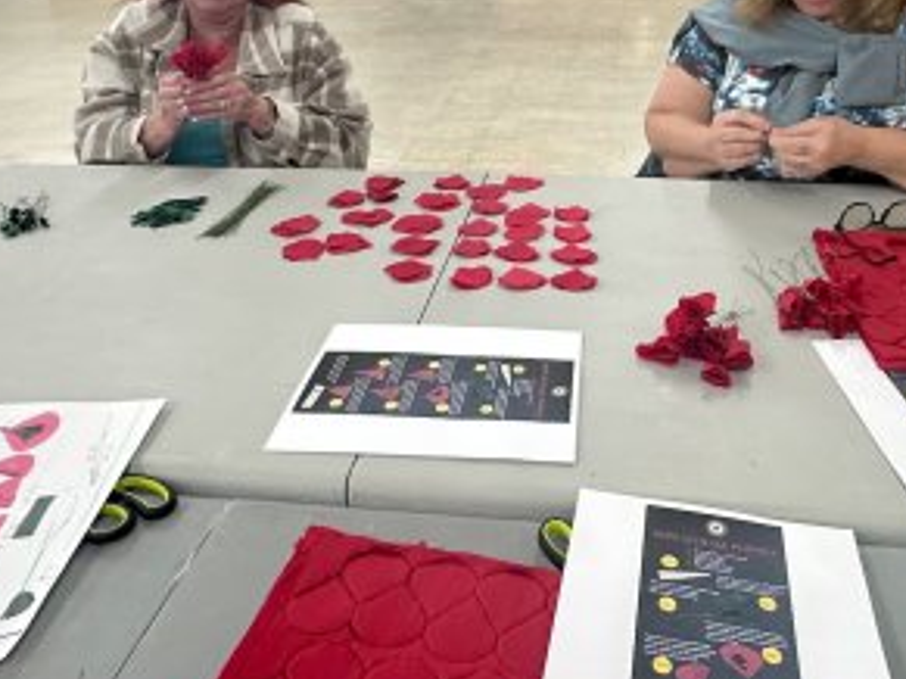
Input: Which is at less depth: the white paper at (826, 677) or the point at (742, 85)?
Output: white paper at (826, 677)
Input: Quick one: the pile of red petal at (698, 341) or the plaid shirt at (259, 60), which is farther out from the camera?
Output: plaid shirt
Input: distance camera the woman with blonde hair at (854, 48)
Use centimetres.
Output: 133.6
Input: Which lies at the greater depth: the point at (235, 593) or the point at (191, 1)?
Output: point at (191, 1)
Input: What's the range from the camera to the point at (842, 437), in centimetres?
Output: 84.3
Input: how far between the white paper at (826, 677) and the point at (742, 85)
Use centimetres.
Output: 91.3
